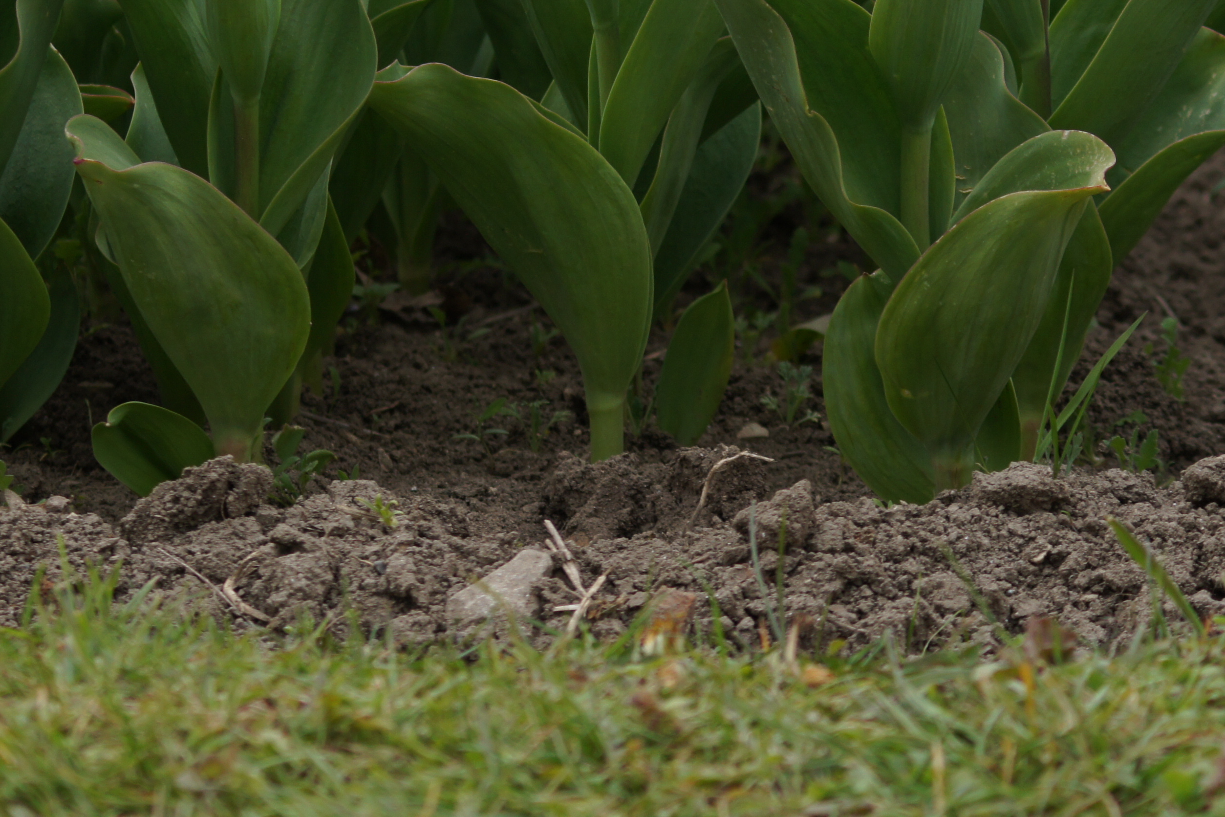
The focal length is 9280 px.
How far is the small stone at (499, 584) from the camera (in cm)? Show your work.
Edge pixels: (448, 626), (552, 561)
True size: about 4.9 cm
Size in pixels = sqrt((552 - 448)^2 + (626 - 561)^2) = 123 px
Depth = focal length * true size / size in pixels = 9280 * 4.9 / 123 = 369.7 cm
